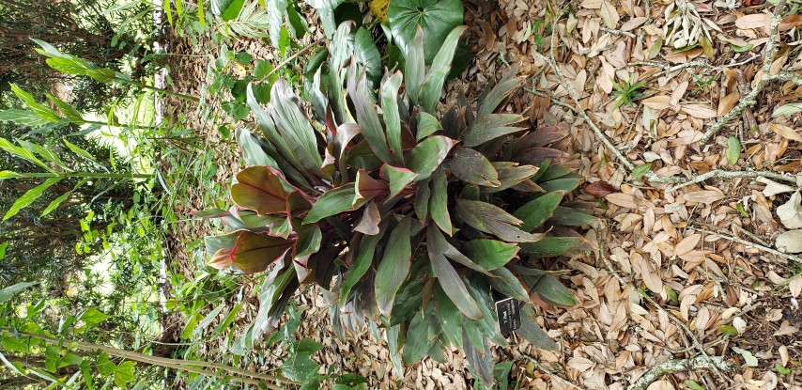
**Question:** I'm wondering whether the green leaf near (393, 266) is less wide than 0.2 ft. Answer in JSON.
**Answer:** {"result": false}

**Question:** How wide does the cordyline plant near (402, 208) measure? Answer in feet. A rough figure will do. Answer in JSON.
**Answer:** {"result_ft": 4}

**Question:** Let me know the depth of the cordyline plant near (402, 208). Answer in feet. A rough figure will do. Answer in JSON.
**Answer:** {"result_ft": 7}

